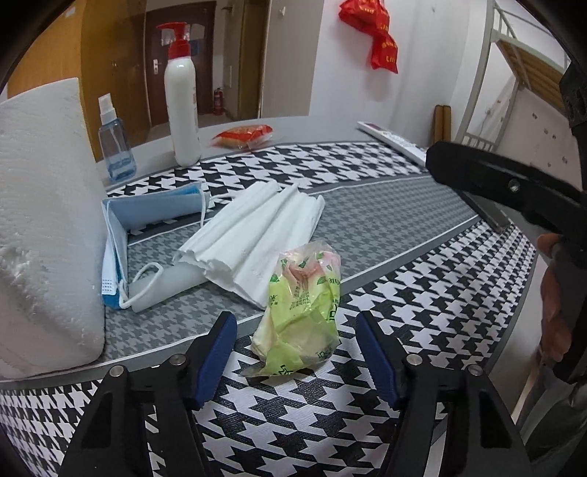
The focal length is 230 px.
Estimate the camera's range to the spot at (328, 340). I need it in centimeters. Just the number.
10.3
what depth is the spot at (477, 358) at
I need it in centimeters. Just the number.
12.1
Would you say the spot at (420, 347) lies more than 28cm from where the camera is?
nope
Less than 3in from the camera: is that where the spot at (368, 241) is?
nope
